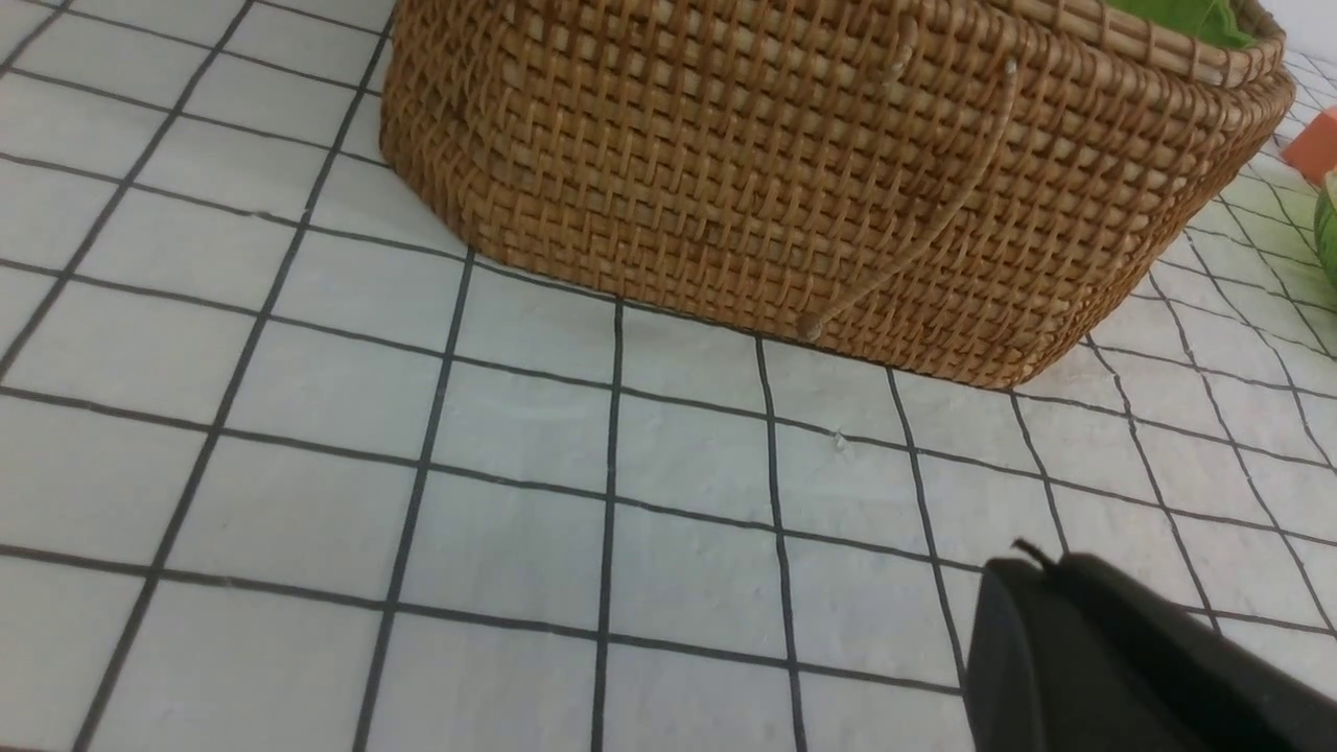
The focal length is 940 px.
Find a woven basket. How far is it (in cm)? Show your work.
Pixel: (795, 179)
Edges: (418, 194), (1215, 194)
Span in the image = 1215 - 418 = 797 px
True span ≈ 24.1 cm
Depth = focal length · true span / span in the image = 940 · 24.1 / 797 = 28.4 cm
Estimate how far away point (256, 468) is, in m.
0.224
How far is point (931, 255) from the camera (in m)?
0.282
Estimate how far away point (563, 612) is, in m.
0.224
